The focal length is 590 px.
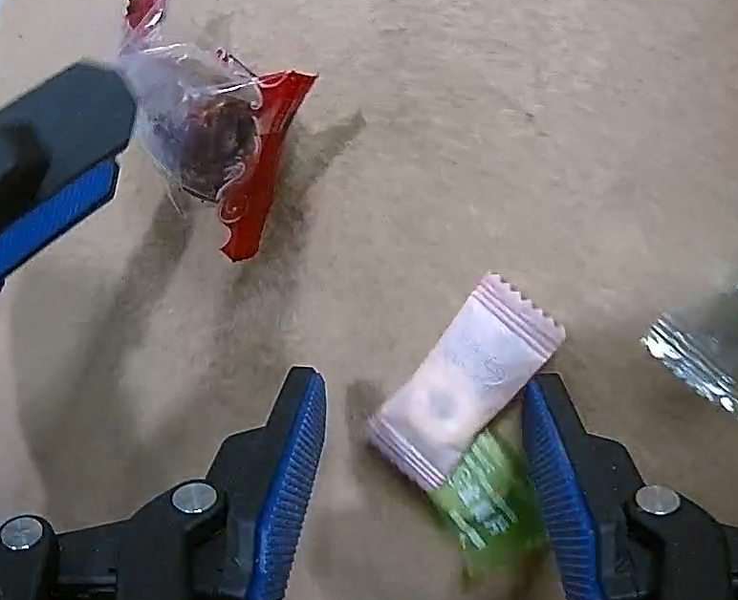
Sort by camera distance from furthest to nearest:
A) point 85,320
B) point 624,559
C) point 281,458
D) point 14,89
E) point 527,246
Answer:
point 14,89
point 85,320
point 527,246
point 281,458
point 624,559

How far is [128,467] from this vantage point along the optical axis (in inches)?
7.10

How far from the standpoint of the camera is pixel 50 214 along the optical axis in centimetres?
8.8

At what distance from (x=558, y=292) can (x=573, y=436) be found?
0.031 metres

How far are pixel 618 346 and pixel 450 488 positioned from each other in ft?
0.148

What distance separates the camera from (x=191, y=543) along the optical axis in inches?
2.92

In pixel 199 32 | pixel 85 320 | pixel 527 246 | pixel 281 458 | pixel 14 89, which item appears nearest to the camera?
pixel 281 458

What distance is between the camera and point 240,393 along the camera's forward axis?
152mm

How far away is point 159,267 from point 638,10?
0.141m

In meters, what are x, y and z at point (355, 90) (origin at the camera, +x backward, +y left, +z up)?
(-0.130, 0.004, 0.048)

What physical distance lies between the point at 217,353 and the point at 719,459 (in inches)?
4.86

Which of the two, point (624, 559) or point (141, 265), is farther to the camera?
point (141, 265)

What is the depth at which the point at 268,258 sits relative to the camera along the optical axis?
5.70 inches

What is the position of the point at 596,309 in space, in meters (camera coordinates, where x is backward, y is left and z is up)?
(-0.107, -0.043, -0.002)

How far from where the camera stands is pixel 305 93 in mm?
133

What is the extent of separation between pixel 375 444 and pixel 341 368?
0.064 ft

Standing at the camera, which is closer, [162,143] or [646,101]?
[646,101]

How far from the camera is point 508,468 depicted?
115 mm

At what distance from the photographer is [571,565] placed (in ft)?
0.256

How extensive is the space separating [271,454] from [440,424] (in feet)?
0.128

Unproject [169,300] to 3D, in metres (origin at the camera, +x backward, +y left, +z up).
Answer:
(-0.164, 0.058, -0.001)

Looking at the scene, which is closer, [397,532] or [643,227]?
[643,227]

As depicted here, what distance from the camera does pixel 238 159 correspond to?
0.126 m
